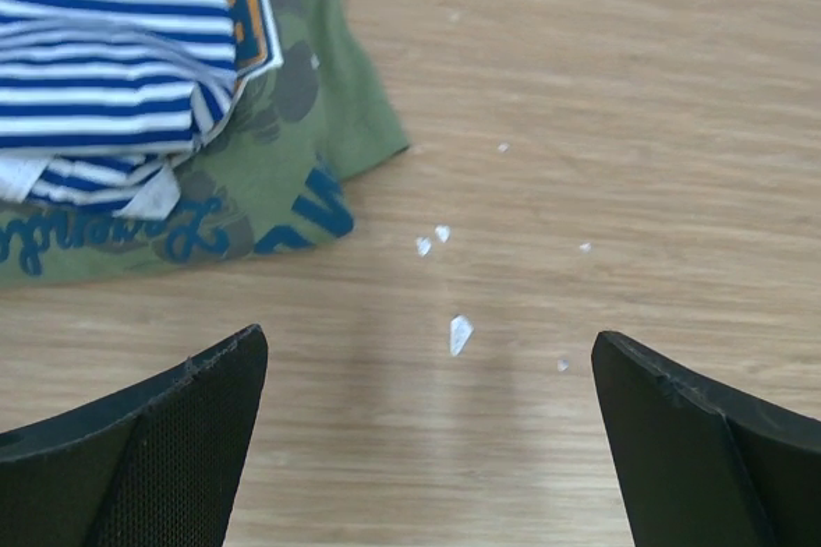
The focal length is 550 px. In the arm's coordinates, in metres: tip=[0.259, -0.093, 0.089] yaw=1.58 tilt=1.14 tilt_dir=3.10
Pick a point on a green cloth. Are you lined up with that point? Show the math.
Green cloth: pixel (308, 129)
Where the gripper would land, going straight down: (412, 373)
Error right in the picture ≈ -0.048 m
Error up in the picture ≈ 0.104 m
Picture right, in the arm's axes = (cos(yaw), sin(yaw)) = (cos(1.58), sin(1.58)) = (-0.009, 1.000)
Picture up, in the arm's axes = (-sin(yaw), cos(yaw)) = (-1.000, -0.009)
Move = error right · picture right + error up · picture up = -0.048 · (-0.009, 1.000) + 0.104 · (-1.000, -0.009) = (-0.104, -0.049) m
New position = tip + move = (0.259, -0.093) + (-0.104, -0.049) = (0.155, -0.142) m
Length of the move = √((-0.104)² + (-0.049)²) = 0.115 m
Lined up (within 0.02 m)? 0.115 ≥ 0.02, so no
